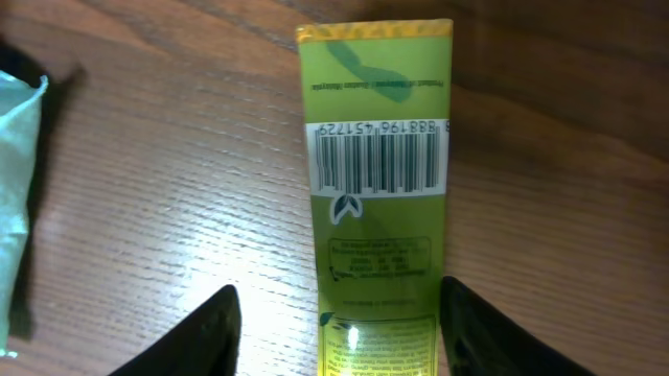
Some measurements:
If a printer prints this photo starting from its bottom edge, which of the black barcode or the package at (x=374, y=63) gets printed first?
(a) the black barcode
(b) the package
(a)
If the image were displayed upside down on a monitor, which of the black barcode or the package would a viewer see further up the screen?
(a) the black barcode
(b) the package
(a)
